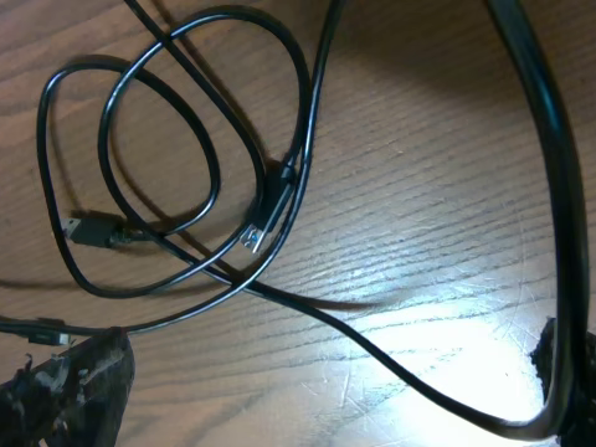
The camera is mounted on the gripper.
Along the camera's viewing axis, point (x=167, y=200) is 21.4 centimeters out.
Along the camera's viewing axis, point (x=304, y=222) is 19.7 centimeters out.
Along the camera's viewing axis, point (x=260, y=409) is 23.3 centimeters out.
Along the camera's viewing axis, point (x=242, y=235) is 20.3 centimeters out.
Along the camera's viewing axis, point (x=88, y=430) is 8.5 centimeters out.
